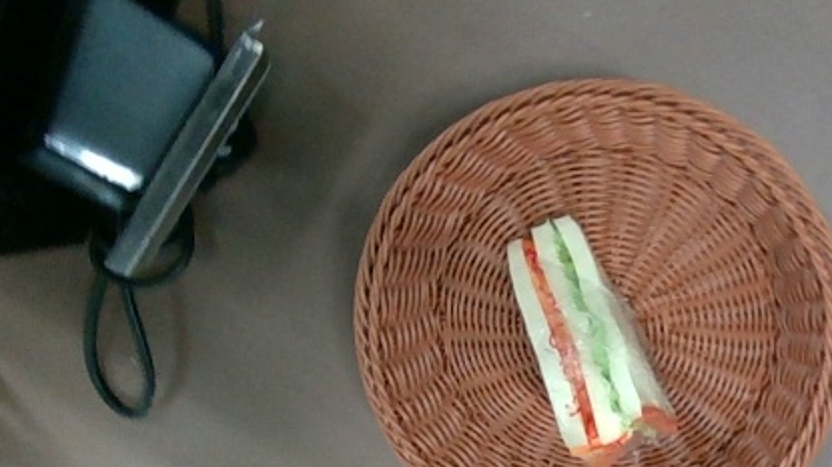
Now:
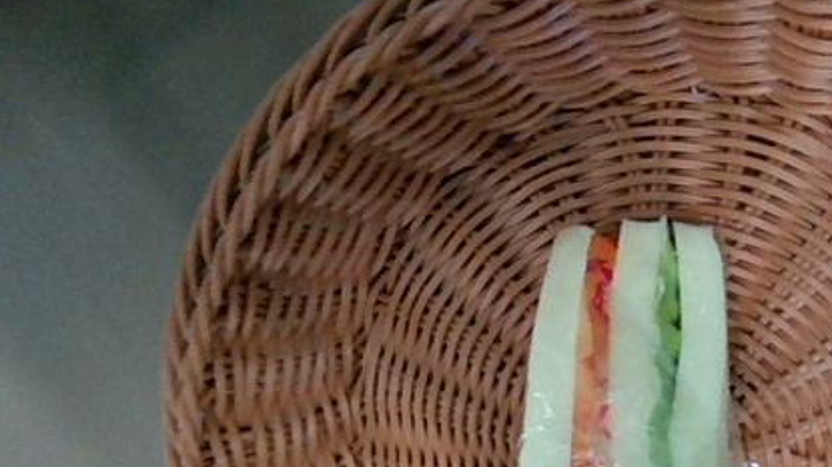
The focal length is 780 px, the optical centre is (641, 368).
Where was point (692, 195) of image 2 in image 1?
[557, 204]
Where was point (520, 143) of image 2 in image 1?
[473, 216]
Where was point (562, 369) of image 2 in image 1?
[531, 296]
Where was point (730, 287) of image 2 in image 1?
[591, 236]
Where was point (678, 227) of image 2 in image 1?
[555, 220]
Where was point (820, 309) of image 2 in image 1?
[635, 227]
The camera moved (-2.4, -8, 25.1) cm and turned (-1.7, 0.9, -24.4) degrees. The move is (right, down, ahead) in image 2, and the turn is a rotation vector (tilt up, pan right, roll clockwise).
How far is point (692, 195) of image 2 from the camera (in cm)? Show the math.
In image 1: (557, 204)
Lens distortion: small
Without the rotation = (557, 204) rotated by (1.7, -0.9, 24.4) degrees = (625, 157)
Shift in x = 625 − 692 = -67 px
Pixels from centre = 625 − 641 = -16 px
Depth = (focal length × move right − pixels from centre × move ahead) ÷ shift = (780 × (-2.4) − (-16) × 25.1) ÷ (-67) = (-1872 − (-401.6)) ÷ (-67) = -1470.4 ÷ (-67) = 21.9 cm
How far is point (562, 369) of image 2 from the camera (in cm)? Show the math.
In image 1: (531, 296)
Lens distortion: small
Without the rotation = (531, 296) rotated by (1.7, -0.9, 24.4) degrees = (563, 231)
Shift in y = 231 − 369 = -138 px
Pixels from centre = 231 − 368 = -137 px
Depth = (focal length × move down − pixels from centre × move ahead) ÷ shift = (780 × (-8) − (-137) × 25.1) ÷ (-138) = (-6240 − (-3438.7)) ÷ (-138) = -2801.3 ÷ (-138) = 20.3 cm
